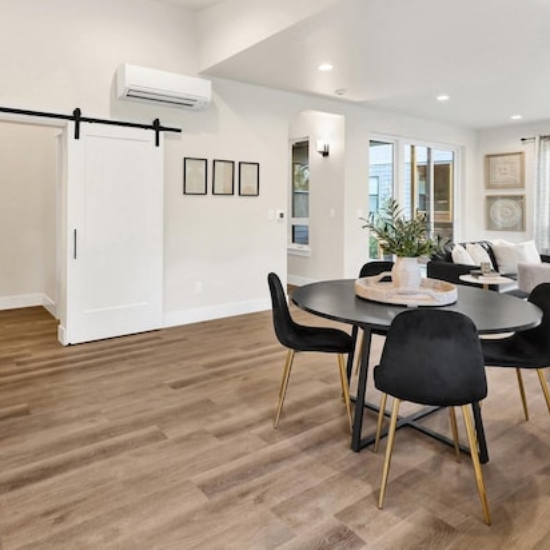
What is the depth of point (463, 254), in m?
5.818
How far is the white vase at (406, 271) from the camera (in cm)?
256.4
